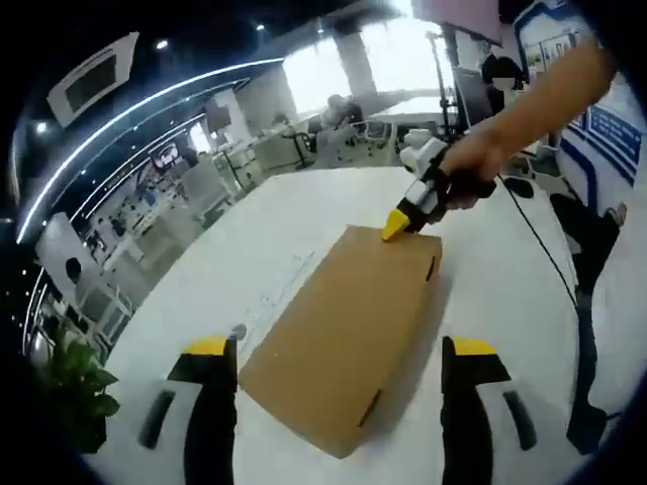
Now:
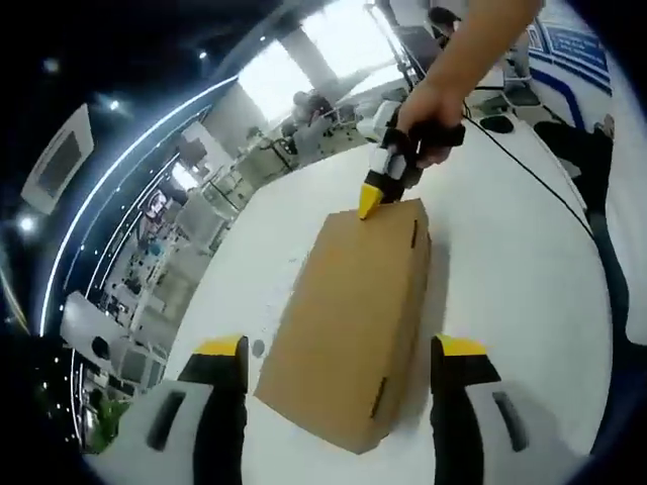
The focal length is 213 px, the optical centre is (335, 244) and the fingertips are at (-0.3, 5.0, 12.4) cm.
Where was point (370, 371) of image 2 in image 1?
[369, 382]
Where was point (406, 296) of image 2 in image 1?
[414, 322]
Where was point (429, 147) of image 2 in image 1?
[460, 192]
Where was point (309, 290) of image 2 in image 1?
[316, 294]
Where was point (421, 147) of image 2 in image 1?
[451, 189]
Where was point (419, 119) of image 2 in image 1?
[462, 166]
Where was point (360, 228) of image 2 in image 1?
[380, 248]
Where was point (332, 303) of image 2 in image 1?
[341, 313]
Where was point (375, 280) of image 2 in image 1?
[387, 301]
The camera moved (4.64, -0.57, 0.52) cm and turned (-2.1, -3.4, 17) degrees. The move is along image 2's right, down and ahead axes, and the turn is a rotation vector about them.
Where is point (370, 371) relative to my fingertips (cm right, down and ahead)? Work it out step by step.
Match in image 1: (369, 382)
Lens distortion: too large to triangulate
Estimated depth ≈ 16.1 cm
Right of the camera ≈ 3.1 cm
Down from the camera ≈ 11.1 cm
Offset = (right, down, depth) - fingertips = (3.1, 11.1, 16.1) - (-0.3, 5.0, 12.4) = (3.4, 6.1, 3.7) cm
Between the fingers? no
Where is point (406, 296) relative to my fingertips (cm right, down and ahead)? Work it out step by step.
Match in image 1: (414, 322)
Lens distortion: too large to triangulate
Estimated depth ≈ 19.2 cm
Right of the camera ≈ 6.8 cm
Down from the camera ≈ 5.0 cm
Offset = (right, down, depth) - fingertips = (6.8, 5.0, 19.2) - (-0.3, 5.0, 12.4) = (7.1, 0.0, 6.8) cm
Between the fingers? no
